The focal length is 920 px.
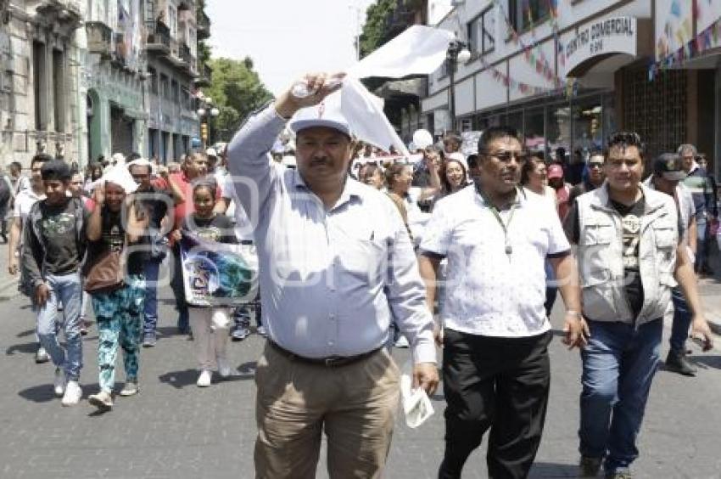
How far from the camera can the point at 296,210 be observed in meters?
3.46

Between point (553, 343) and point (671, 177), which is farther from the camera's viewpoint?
point (553, 343)

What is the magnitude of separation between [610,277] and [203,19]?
236ft

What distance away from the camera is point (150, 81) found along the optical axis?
152ft

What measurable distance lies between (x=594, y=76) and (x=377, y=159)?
29.8 feet

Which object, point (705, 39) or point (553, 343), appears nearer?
point (553, 343)

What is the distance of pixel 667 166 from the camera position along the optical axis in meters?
7.02

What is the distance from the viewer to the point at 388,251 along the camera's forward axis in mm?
3637

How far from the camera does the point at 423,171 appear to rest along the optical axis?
45.8ft

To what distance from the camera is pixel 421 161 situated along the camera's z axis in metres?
14.4

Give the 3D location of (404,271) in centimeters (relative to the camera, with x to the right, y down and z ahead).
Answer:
(18, 13, 370)

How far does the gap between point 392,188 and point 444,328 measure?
4187 mm

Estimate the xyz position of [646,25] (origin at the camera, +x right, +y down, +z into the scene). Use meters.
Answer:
(5.25, -3.93, 16.84)

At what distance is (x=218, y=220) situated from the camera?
7.69 m

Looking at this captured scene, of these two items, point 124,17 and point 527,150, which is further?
point 124,17

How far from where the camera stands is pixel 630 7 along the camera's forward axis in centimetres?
1798

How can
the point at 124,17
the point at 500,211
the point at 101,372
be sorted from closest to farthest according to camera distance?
1. the point at 500,211
2. the point at 101,372
3. the point at 124,17

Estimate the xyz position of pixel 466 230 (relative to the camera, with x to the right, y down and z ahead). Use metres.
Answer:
(0.50, -0.04, 4.28)

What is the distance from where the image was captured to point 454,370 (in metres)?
4.28

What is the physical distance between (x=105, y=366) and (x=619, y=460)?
360 centimetres

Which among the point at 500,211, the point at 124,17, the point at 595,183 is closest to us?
the point at 500,211

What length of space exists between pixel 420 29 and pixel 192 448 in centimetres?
283

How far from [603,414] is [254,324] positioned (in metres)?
5.69
